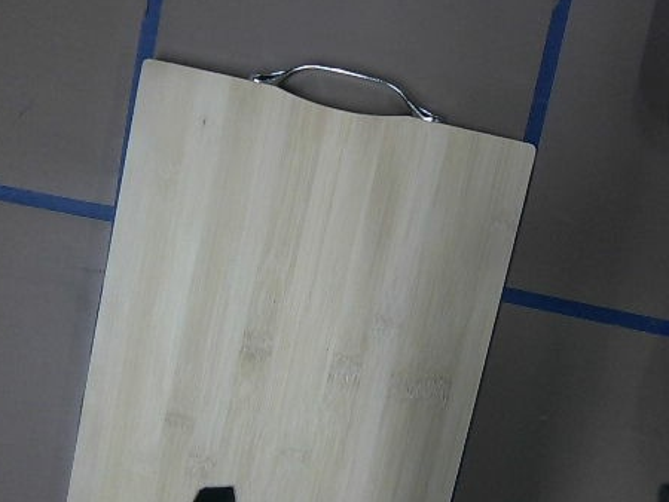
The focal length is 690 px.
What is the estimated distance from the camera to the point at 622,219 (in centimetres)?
40.7

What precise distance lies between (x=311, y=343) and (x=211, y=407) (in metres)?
0.076

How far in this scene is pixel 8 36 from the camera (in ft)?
1.424

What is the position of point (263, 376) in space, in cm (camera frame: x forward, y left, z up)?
(43.2, 4.4, -7.8)

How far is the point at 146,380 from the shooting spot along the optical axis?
0.441 m

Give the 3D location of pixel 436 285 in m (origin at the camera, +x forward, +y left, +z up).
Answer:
(0.416, -0.062, -0.021)

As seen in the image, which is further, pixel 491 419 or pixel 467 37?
pixel 491 419

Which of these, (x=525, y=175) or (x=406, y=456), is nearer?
(x=525, y=175)

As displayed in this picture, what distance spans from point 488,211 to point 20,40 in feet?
0.991

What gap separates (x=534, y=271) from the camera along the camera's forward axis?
0.417 meters

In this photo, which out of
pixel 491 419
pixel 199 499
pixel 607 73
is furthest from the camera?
pixel 491 419

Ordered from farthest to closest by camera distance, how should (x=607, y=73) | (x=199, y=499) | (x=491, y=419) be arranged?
(x=491, y=419) > (x=607, y=73) > (x=199, y=499)

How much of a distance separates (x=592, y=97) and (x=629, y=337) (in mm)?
150

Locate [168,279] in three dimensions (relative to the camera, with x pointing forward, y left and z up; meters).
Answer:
(0.432, 0.101, -0.018)

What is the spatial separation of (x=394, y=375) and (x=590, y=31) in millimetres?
238

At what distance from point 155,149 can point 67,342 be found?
0.139 m

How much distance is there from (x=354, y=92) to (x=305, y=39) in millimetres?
43

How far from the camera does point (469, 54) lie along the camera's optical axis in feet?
1.329

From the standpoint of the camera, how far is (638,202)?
405 mm

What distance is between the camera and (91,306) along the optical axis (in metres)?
0.450

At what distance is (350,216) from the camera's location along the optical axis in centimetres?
41.6

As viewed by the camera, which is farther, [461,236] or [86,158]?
[86,158]

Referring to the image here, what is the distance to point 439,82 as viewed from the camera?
409mm
